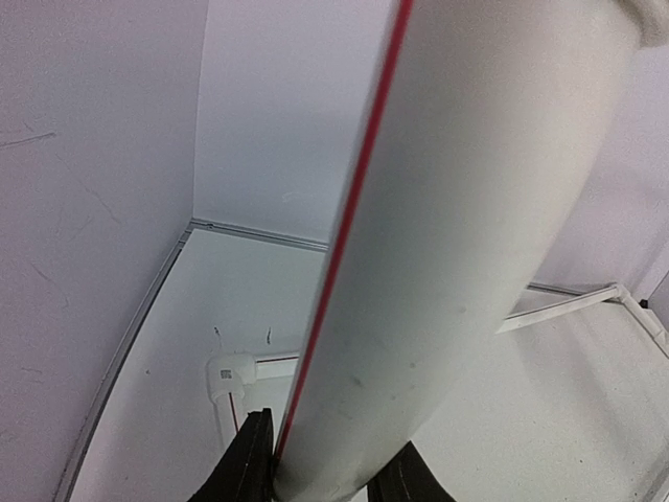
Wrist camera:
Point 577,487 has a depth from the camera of twenty-nine centimetres.
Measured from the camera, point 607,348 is fifty-one centimetres away.
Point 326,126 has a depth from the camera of fifty centimetres.
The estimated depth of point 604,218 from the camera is fifty-eight centimetres.
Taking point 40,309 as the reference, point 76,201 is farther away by four centimetres.
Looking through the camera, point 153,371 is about thirty-four centimetres away.
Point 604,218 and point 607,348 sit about twenty-six centimetres from each other.
